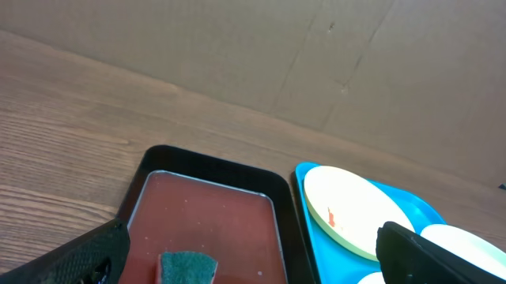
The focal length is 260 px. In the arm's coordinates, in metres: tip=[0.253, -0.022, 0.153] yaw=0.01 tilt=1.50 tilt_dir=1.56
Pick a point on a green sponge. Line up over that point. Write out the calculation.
Green sponge: pixel (188, 267)
Going straight down, the gripper lands: below the picture
Error right in the picture ≈ -0.007 m
Error up in the picture ≈ 0.064 m
Picture right, in the arm's axes = (cos(yaw), sin(yaw)) = (cos(0.01), sin(0.01)) = (1.000, 0.010)
Picture up, in the arm's axes = (-sin(yaw), cos(yaw)) = (-0.010, 1.000)
Move = error right × picture right + error up × picture up = -0.007 × (1.000, 0.010) + 0.064 × (-0.010, 1.000) = (-0.008, 0.064) m
New position = tip + move = (0.253, -0.022) + (-0.008, 0.064) = (0.245, 0.042) m
Length of the move = √((-0.008)² + 0.064²) = 0.064 m
Lined up to begin with (within 0.02 m)? 0.064 ≥ 0.02, so no
